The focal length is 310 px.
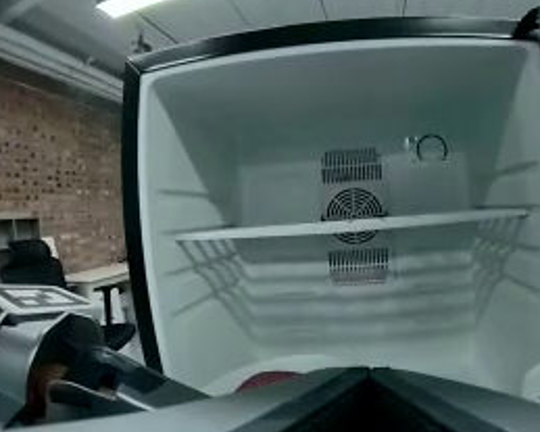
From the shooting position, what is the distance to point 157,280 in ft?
1.023

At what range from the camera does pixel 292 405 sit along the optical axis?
0.268 feet

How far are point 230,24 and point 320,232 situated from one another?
10.753 ft

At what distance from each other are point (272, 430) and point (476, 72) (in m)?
0.330

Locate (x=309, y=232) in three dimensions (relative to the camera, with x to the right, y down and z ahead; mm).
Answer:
(37, 16, 300)

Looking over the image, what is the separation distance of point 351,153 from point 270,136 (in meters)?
0.123

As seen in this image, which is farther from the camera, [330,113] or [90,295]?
[90,295]

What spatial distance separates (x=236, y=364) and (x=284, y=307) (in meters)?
0.110

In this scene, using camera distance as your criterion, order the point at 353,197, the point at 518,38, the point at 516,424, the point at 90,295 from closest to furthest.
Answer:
the point at 516,424 → the point at 518,38 → the point at 353,197 → the point at 90,295

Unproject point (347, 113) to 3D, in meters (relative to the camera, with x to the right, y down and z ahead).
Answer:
(0.094, -0.132, 0.385)

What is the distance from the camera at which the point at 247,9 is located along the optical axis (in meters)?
2.684

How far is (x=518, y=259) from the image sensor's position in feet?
0.847

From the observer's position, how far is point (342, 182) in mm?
458

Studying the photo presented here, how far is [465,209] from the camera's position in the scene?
1.306 ft

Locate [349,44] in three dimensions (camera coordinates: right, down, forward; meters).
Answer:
(0.062, -0.150, 0.249)

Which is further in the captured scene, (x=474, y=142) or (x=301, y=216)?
(x=301, y=216)

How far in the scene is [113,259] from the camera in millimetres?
3657

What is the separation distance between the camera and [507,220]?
277 mm

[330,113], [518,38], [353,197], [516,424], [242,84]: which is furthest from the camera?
[353,197]

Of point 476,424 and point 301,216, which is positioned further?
point 301,216

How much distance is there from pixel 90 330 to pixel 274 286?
1.084 ft

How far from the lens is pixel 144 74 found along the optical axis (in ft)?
1.013

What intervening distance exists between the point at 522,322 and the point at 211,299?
1.194ft
